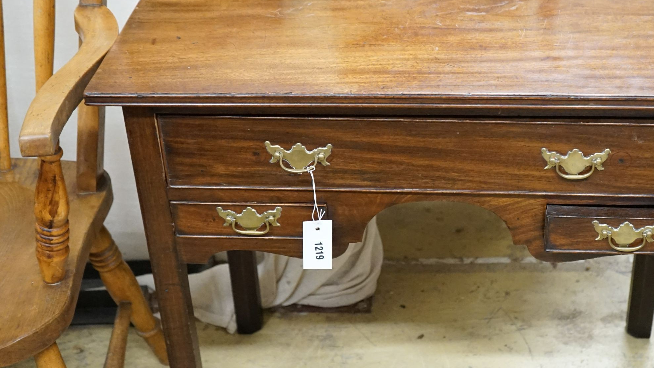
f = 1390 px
Estimate depth: the chair arm rest at (68, 83). [m]
=> roughly 1.62 metres
